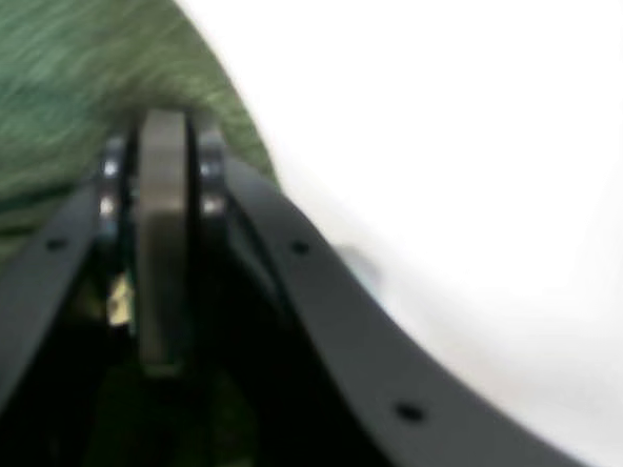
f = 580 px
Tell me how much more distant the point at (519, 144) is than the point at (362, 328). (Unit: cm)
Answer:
About 5.4 centimetres
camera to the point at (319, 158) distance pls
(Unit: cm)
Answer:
About 12.1 centimetres
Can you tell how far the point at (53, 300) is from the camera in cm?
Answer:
About 6.9 centimetres
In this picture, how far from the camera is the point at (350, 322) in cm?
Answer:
About 7.3 centimetres
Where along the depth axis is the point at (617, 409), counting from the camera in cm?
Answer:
About 12.9 centimetres
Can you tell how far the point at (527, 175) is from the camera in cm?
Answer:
About 12.6 centimetres
